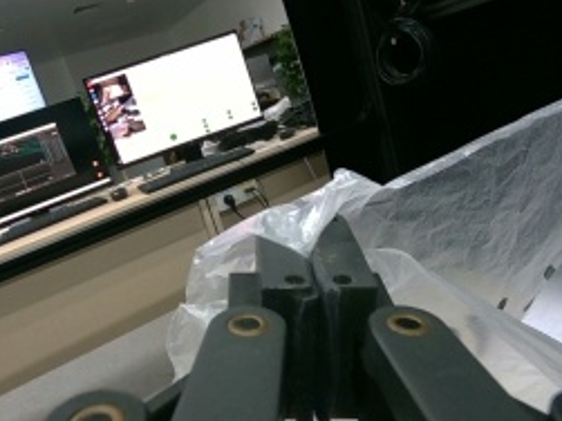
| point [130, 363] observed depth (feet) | 7.2 |
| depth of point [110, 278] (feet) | 5.4 |
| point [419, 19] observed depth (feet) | 4.3 |
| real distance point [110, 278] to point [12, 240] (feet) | 1.1 |
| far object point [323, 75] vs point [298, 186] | point [298, 186] |
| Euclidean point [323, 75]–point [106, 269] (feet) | 3.1 |
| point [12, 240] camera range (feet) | 5.0 |
